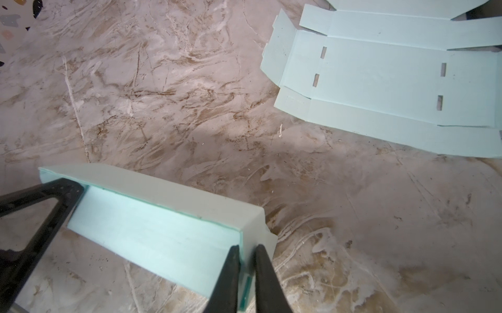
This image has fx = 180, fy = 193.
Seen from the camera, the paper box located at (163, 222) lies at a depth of 113mm.
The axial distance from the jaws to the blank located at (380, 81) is 181mm.
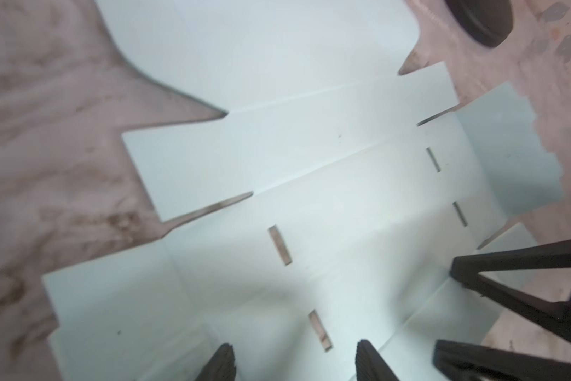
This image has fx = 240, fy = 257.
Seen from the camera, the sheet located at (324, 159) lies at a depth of 145mm.
